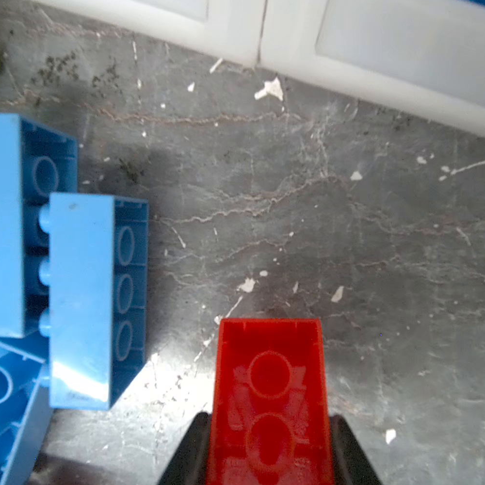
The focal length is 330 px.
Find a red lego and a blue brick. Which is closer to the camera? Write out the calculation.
Red lego: at (271, 474), depth ≈ 7.7 cm
Blue brick: at (93, 320), depth ≈ 10.2 cm
Comparison: 7.7 < 10.2
Closer: red lego
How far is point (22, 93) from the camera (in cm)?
12.5
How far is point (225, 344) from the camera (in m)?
0.10
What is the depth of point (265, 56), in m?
0.10
